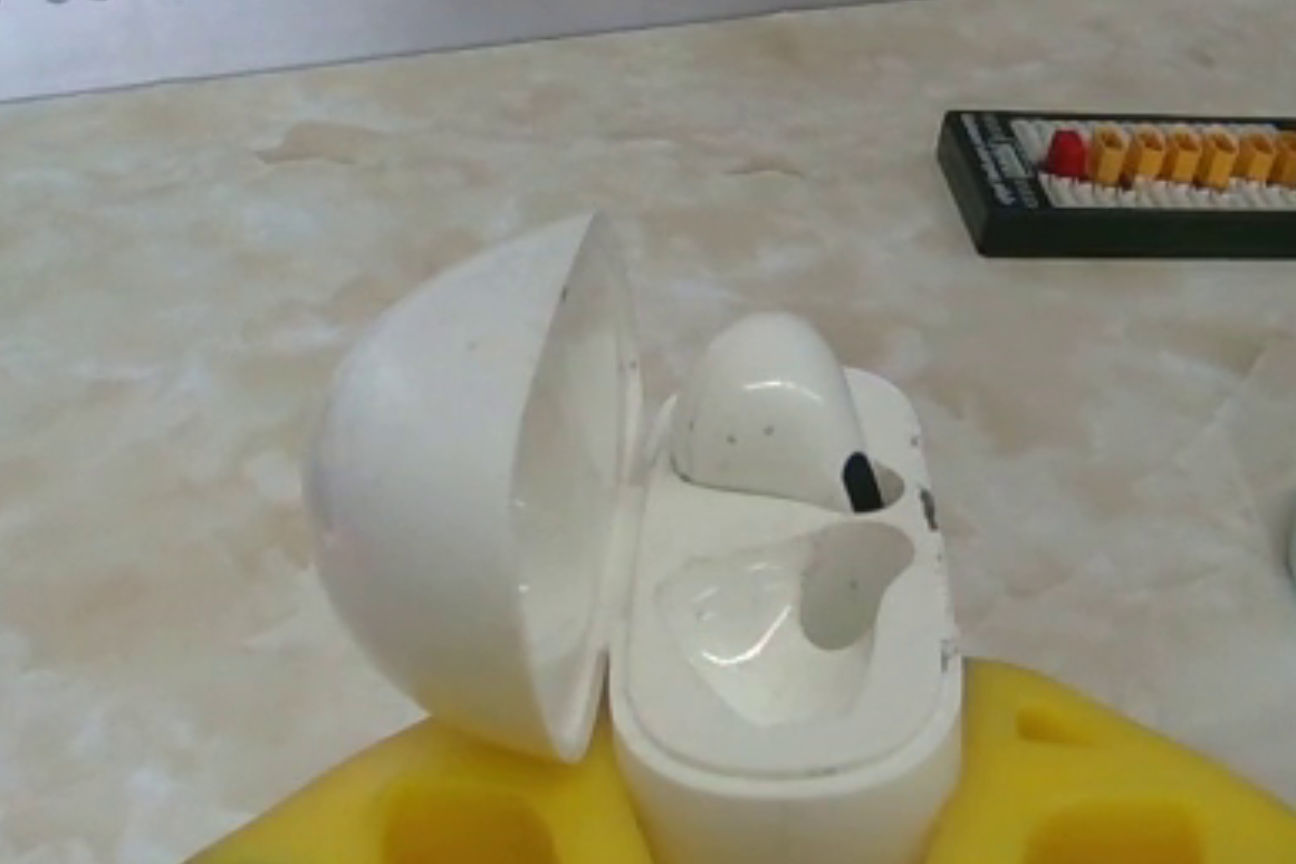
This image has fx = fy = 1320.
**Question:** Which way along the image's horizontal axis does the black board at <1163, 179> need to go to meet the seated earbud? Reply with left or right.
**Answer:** Left.

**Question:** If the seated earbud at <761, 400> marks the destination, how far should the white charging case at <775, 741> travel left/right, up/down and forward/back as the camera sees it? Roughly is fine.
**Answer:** Left: 1 mm; up: 16 mm; forward: 20 mm.

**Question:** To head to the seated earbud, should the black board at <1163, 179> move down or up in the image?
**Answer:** Down.

